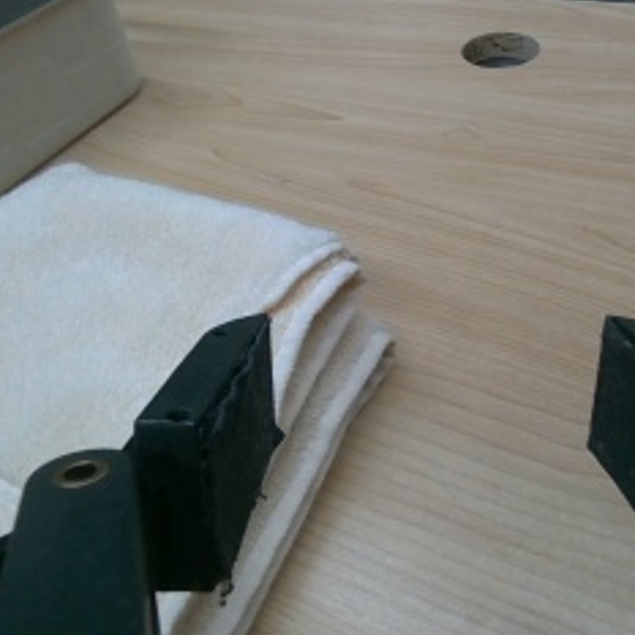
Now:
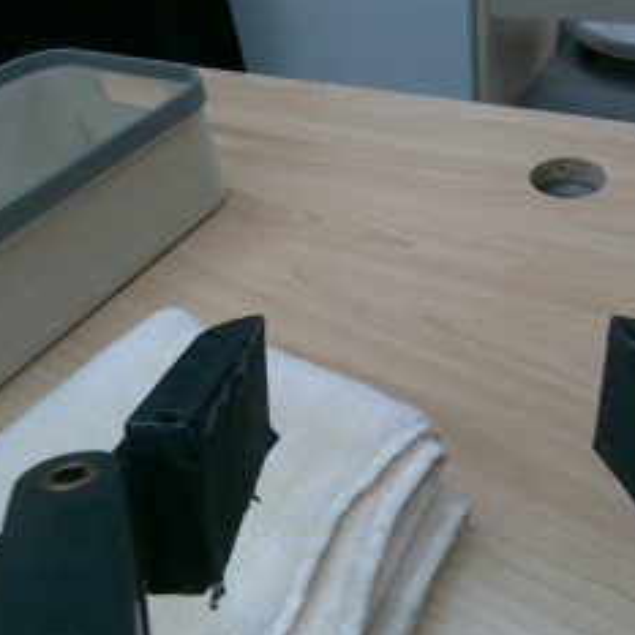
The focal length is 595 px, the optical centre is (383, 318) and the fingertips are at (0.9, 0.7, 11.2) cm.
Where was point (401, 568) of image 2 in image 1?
[318, 391]
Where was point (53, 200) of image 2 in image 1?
out of view
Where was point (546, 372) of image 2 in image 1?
[477, 222]
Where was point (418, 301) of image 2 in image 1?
[344, 168]
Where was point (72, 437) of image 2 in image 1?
out of view
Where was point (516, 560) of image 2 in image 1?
[445, 393]
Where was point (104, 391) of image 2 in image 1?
out of view
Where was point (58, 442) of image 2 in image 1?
out of view
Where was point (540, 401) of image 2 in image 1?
[471, 249]
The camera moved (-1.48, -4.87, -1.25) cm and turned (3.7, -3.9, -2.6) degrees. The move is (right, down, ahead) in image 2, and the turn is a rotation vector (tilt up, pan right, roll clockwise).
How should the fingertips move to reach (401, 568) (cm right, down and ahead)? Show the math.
Same point in image 1: (318, 391)
Lens distortion: small
Without the rotation = (318, 391) rotated by (-3.7, 3.9, 2.6) degrees = (354, 428)
Disparity in y = 428 - 568 = -140 px
Pixels from centre = 428 - 318 = 110 px
Depth = (focal length · move down - pixels from centre · move ahead) / disparity = (595 · (-4.87) - 110 · (-1.25)) / (-140) = (-2897.65 - (-137.5)) / (-140) = -2760.15 / (-140) = 19.7 cm
Right of the camera = (x - centre x) · depth / focal length = (401 - 383) · 19.7 / 595 = 0.6 cm
Down from the camera = (y - centre y) · depth / focal length = (568 - 318) · 19.7 / 595 = 8.3 cm
From the fingertips = (right, down, depth) - fingertips = (0.6, 8.3, 19.7) - (0.9, 0.7, 11.2) = (-0.3, 7.6, 8.5) cm
Is that point where the fingertips would close? no
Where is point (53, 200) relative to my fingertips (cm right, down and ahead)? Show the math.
Same point in image 1: out of view, so can't triangulate
Estimated depth ≈ 30.3 cm
Right of the camera ≈ -17.0 cm
Down from the camera ≈ -6.1 cm
From the fingertips = (right, down, depth) - fingertips = (-17.0, -6.1, 30.3) - (0.9, 0.7, 11.2) = (-17.9, -6.8, 19.1) cm
Is that point where the fingertips would close? no
